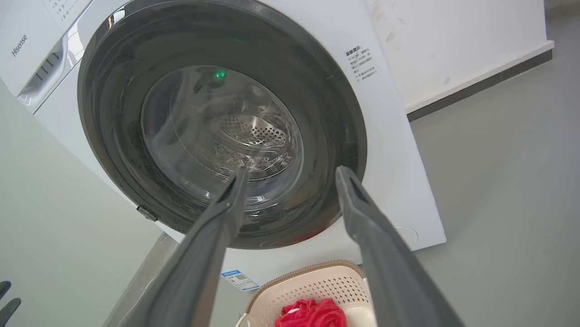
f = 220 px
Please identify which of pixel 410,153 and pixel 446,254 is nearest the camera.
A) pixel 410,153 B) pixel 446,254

A) pixel 410,153

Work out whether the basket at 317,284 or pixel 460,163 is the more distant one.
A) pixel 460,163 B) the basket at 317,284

A) pixel 460,163

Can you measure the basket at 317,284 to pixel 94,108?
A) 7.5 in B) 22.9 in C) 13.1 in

B) 22.9 in

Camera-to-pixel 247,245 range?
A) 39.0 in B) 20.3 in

B) 20.3 in

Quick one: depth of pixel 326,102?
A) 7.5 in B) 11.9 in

B) 11.9 in

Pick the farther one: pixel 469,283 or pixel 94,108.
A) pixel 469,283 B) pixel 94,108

A) pixel 469,283

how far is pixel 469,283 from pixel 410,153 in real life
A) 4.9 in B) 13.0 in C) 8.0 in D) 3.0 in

B) 13.0 in

